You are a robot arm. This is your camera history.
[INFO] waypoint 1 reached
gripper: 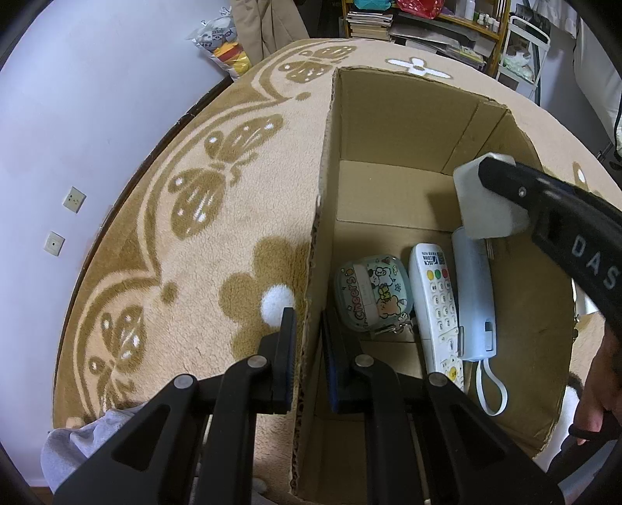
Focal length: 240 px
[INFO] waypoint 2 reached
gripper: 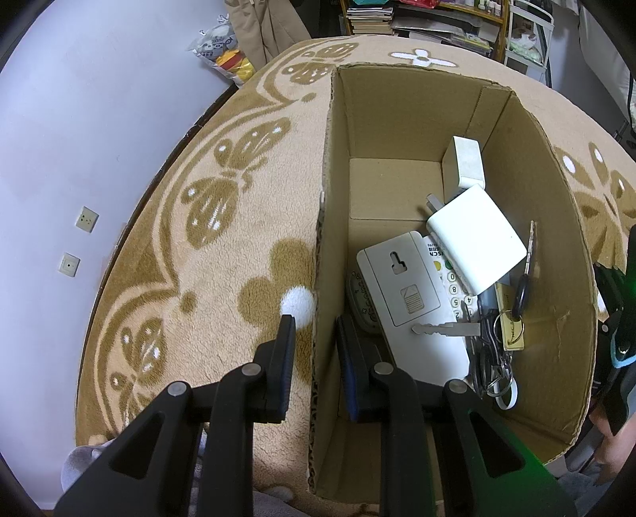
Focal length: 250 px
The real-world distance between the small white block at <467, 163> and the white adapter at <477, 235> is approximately 6 centimetres.
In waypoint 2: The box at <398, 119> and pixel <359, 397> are 20 centimetres apart.
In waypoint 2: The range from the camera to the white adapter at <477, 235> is 13 centimetres.
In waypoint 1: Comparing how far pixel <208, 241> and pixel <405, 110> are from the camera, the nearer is pixel <405, 110>.
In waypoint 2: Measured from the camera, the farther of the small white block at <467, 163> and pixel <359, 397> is the small white block at <467, 163>.
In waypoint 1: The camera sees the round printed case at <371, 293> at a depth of 16 centimetres.
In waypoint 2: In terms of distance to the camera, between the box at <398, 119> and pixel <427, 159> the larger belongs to pixel <427, 159>.
